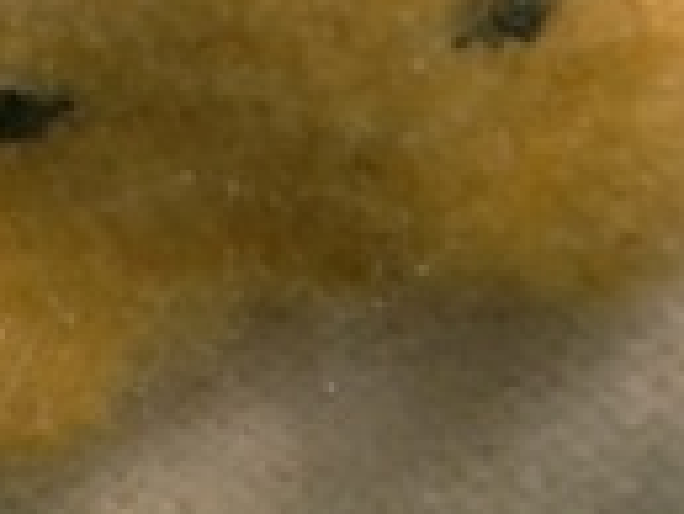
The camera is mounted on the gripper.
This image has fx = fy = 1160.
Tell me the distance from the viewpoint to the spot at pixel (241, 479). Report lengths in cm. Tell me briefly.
The spot at pixel (241, 479) has a depth from the camera of 6.5cm.
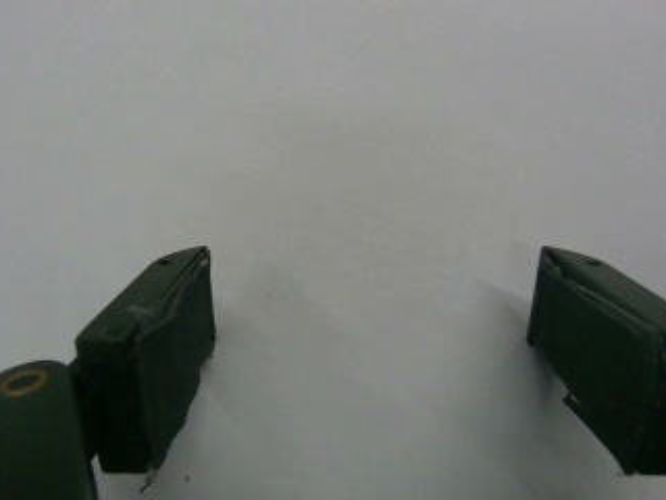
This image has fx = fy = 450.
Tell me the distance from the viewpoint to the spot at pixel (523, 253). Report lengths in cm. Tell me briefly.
The spot at pixel (523, 253) has a depth from the camera of 11.7cm.
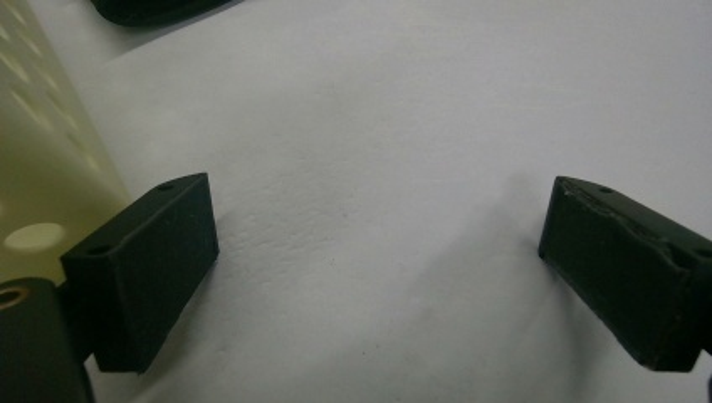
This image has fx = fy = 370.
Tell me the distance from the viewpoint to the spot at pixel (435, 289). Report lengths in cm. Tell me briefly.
The spot at pixel (435, 289) has a depth from the camera of 9.4cm.
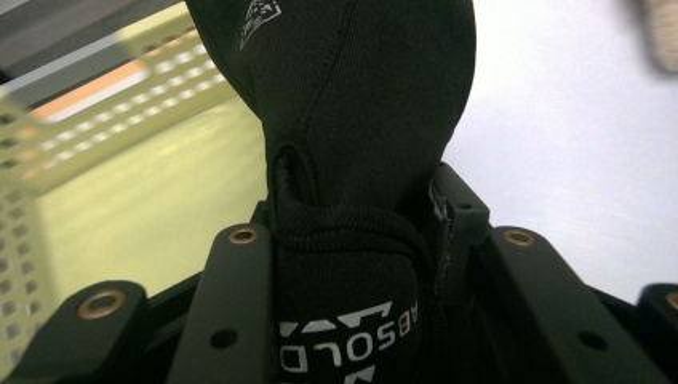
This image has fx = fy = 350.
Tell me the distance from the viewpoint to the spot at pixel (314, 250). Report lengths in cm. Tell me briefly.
The spot at pixel (314, 250) has a depth from the camera of 7.6cm.
